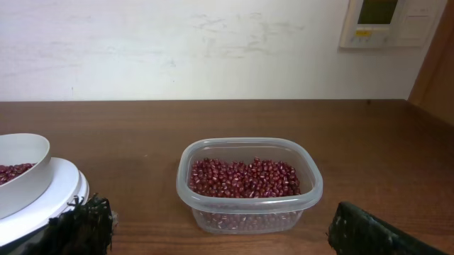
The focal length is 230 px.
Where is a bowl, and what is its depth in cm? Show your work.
Position in the image: (268, 214)
Endpoints: (176, 185), (322, 185)
Size in pixels = 322 - 176 = 146 px
Physical size ≈ 15.3 cm
Distance = focal length * physical size / size in pixels = 230 * 15.3 / 146 = 24.1 cm
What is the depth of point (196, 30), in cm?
54.0
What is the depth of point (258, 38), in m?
0.56
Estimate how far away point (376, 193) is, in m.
0.34
